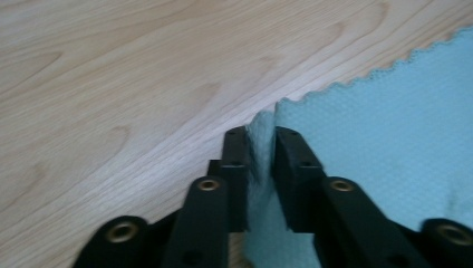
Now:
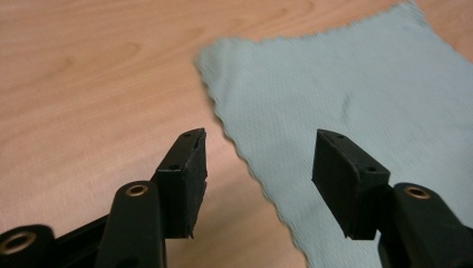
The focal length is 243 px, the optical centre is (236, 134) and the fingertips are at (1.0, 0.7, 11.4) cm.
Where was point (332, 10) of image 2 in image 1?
[420, 13]
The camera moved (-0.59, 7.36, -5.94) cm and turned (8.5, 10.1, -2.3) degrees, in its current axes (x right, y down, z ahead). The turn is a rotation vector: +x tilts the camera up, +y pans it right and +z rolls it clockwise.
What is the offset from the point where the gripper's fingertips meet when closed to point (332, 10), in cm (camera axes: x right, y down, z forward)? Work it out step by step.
In image 1: (420, 13)
Lens distortion: small
Without the rotation = (420, 13) rotated by (-8.5, -10.1, 2.3) degrees = (356, 70)
Shift in y = 70 - 10 = 60 px
Pixels from centre = 70 - 134 = -64 px
Depth = (focal length × move down - pixels from centre × move ahead) / shift = (243 × 7.36 - (-64) × (-5.94)) / 60 = (1788.48 - 380.16) / 60 = 1408.32 / 60 = 23.5 cm
Right of the camera ≈ 9.4 cm
Down from the camera ≈ -12.1 cm
From the fingertips = (right, down, depth) - fingertips = (9.4, -12.1, 23.5) - (1.0, 0.7, 11.4) = (8.4, -12.8, 12.1) cm
Would closing now pinch that exact spot? no
